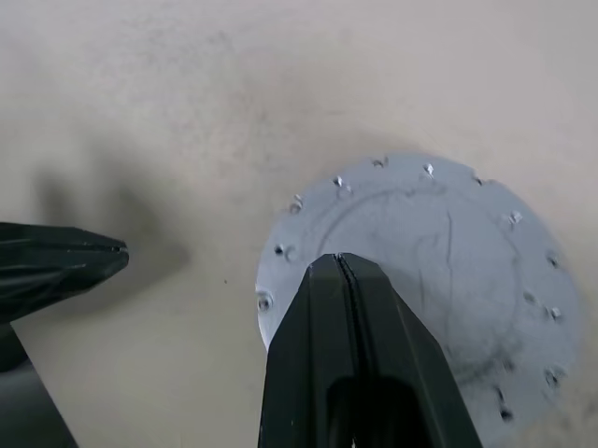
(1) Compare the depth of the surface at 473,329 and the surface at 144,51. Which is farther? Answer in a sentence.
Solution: In terms of distance to the camera, between the surface at 473,329 and the surface at 144,51 the larger belongs to the surface at 144,51.
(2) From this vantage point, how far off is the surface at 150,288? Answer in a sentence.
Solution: The camera's distance to the surface at 150,288 comes out to 5.9 in.
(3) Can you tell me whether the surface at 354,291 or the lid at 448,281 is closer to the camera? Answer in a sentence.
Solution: Between the surface at 354,291 and the lid at 448,281, the one closer to the camera is the surface at 354,291.
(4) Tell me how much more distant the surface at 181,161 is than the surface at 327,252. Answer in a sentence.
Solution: Along the optical axis, the surface at 181,161 is offset behind the surface at 327,252 by 2.9 in.
